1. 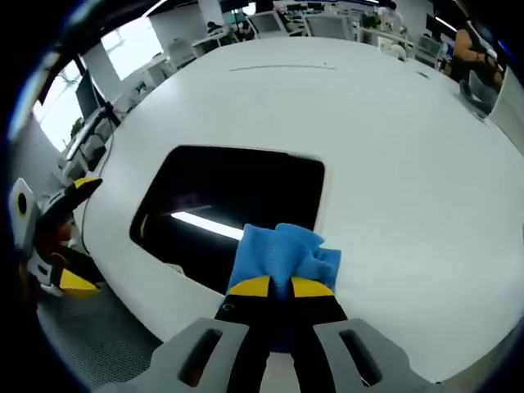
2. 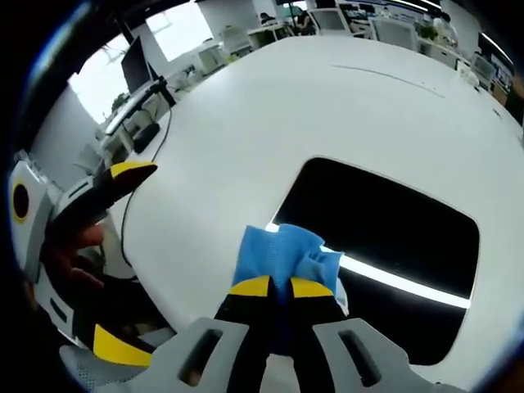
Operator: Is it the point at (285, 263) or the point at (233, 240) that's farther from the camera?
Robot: point at (233, 240)
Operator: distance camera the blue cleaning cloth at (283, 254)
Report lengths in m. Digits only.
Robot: 0.112
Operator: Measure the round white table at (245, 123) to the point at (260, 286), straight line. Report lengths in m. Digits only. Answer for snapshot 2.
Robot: 0.241
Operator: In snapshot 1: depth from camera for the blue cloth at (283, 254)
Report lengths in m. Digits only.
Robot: 0.111
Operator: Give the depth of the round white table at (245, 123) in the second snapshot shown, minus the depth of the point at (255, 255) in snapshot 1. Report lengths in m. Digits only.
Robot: 0.137
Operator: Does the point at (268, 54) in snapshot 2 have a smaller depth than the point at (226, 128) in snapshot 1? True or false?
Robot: False.
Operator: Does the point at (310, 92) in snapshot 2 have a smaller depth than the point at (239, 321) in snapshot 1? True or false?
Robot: False.
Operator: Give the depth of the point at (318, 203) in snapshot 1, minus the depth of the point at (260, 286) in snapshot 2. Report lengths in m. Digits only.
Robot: 0.065
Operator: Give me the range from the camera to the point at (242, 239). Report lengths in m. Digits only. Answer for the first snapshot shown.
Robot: 0.131
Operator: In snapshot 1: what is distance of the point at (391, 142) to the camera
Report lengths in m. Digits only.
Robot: 0.183
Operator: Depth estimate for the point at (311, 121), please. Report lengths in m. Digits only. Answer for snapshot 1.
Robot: 0.218
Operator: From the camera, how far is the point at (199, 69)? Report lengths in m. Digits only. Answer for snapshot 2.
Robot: 3.106
